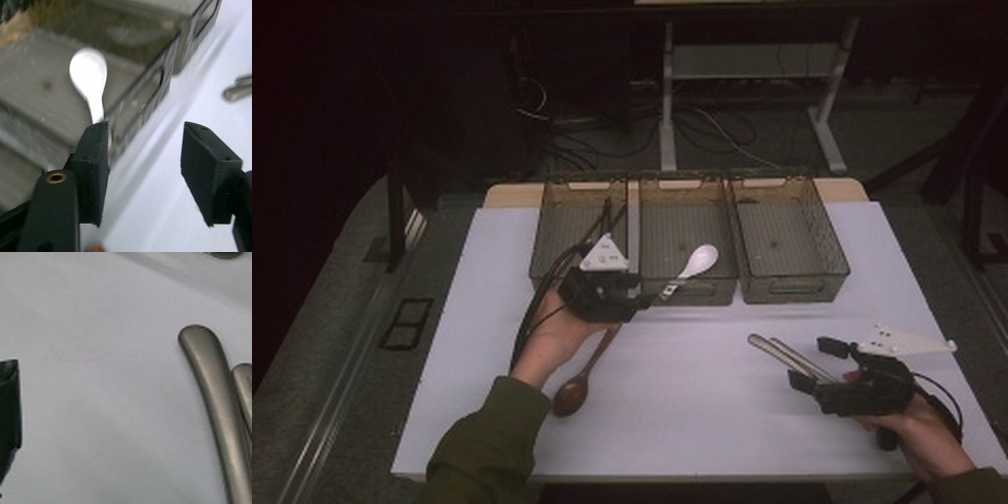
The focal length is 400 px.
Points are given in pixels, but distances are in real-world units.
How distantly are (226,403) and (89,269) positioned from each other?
0.13 m

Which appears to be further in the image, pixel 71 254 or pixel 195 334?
pixel 71 254

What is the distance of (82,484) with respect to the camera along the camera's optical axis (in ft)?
0.52

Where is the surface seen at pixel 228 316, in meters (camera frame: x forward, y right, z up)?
(0.202, 0.052, 0.032)

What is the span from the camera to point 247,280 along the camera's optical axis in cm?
21.7

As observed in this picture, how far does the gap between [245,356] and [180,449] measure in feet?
0.18

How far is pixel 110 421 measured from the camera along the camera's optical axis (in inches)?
6.83

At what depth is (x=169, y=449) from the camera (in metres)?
0.16

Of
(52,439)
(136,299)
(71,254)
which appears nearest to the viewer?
(52,439)

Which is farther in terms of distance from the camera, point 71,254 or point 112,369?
point 71,254

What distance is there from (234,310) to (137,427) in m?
0.08

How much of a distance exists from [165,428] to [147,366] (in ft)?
0.12

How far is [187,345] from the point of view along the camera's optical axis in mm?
189

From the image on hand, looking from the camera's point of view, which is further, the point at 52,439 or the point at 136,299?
the point at 136,299

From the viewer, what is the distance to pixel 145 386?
0.18 m

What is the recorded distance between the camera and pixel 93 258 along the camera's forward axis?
10.09 inches

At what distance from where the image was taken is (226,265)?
229 mm

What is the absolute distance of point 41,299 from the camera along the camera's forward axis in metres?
0.24

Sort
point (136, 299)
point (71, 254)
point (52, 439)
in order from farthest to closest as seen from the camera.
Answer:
point (71, 254), point (136, 299), point (52, 439)

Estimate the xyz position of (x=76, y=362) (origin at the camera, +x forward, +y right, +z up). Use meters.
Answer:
(0.199, -0.024, 0.008)

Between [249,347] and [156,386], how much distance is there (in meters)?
0.05

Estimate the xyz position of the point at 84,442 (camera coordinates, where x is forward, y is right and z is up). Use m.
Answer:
(0.169, -0.017, -0.026)

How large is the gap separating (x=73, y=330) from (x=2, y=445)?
134mm
